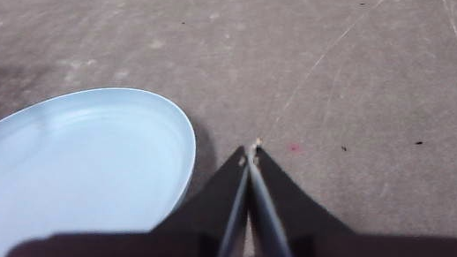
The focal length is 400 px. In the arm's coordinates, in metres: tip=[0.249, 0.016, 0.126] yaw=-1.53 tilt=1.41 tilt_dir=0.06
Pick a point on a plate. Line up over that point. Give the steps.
Plate: pixel (98, 160)
Spot straight below the gripper: below the picture
Error right in the picture ≈ -0.129 m
Error up in the picture ≈ 0.134 m
Picture right, in the arm's axes = (cos(yaw), sin(yaw)) = (cos(-1.53), sin(-1.53)) = (0.041, -0.999)
Picture up, in the arm's axes = (-sin(yaw), cos(yaw)) = (0.999, 0.041)
Move = error right × picture right + error up × picture up = -0.129 × (0.041, -0.999) + 0.134 × (0.999, 0.041) = (0.129, 0.134) m
Target = tip + move = (0.249, 0.016) + (0.129, 0.134) = (0.378, 0.150) m
Length of the move = √(0.129² + 0.134²) = 0.186 m
Lined up already (within 0.02 m)? 0.186 ≥ 0.02, so no
